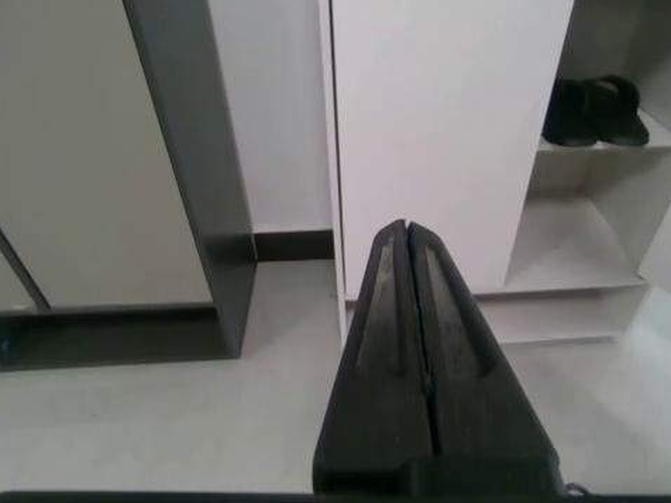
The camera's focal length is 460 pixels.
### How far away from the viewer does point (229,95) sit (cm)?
It's roughly 78.5 centimetres from the lens.

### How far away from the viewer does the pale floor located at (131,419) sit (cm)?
It's roughly 71.3 centimetres from the lens.

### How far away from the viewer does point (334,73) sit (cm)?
It's roughly 49.9 centimetres from the lens.

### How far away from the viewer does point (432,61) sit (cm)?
It's roughly 48.6 centimetres from the lens.

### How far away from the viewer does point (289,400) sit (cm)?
It's roughly 72.0 centimetres from the lens.

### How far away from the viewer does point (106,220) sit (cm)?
It's roughly 61.1 centimetres from the lens.

